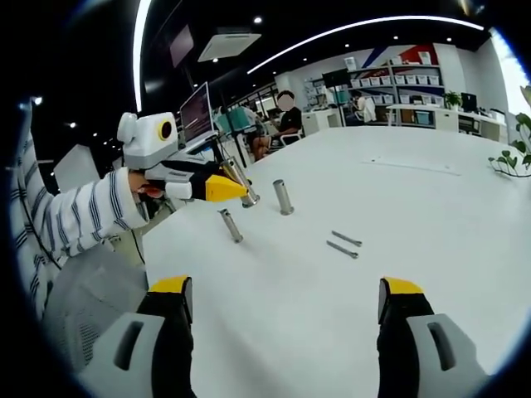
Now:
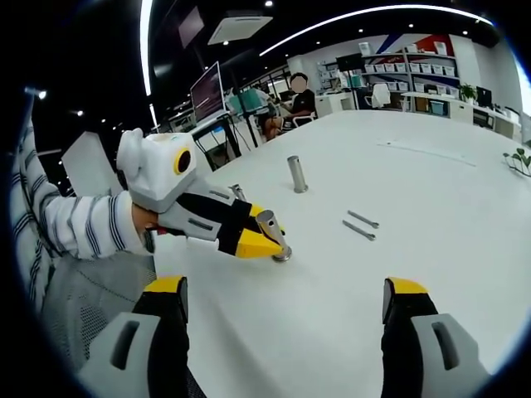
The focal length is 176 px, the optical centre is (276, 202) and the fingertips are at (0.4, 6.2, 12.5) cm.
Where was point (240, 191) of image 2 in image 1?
[228, 216]
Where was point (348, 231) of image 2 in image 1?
[332, 250]
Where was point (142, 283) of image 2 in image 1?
[135, 301]
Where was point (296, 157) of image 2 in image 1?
[281, 181]
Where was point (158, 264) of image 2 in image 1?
[151, 278]
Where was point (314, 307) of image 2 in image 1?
[302, 322]
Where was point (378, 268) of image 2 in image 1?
[362, 284]
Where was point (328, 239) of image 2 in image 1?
[313, 259]
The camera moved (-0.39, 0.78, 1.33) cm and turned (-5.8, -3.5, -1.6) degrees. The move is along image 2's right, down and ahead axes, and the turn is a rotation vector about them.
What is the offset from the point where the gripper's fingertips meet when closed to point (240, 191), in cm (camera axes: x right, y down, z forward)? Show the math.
Same point in image 1: (228, 216)
Lens distortion: small
With the camera's turn undone = (228, 216) rotated by (5.8, 3.5, 1.6) degrees = (239, 197)
Disparity in y = 197 − 191 = 6 px, too small to triangulate
Estimated depth ≈ 26.3 cm
Right of the camera = (x − centre x) × depth ÷ focal length = (240 − 276) × 26.3 ÷ 176 = -5.4 cm
Down from the camera = (y − centre y) × depth ÷ focal length = (191 − 202) × 26.3 ÷ 176 = -1.6 cm
From the fingertips = (right, down, depth) − fingertips = (-5.4, -1.6, 26.3) − (0.4, 6.2, 12.5) = (-5.8, -7.8, 13.8) cm
Between the fingers? no
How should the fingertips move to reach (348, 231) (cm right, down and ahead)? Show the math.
Same point in image 1: (332, 250)
Lens distortion: small
With the camera's turn undone = (332, 250) rotated by (5.8, 3.5, 1.6) degrees = (342, 234)
Disparity in x = 342 − 348 = -6 px, too small to triangulate
Estimated depth ≈ 20.6 cm
Right of the camera ≈ 9.0 cm
Down from the camera ≈ 3.6 cm
From the fingertips = (right, down, depth) − fingertips = (9.0, 3.6, 20.6) − (0.4, 6.2, 12.5) = (8.6, -2.6, 8.1) cm
Between the fingers? no
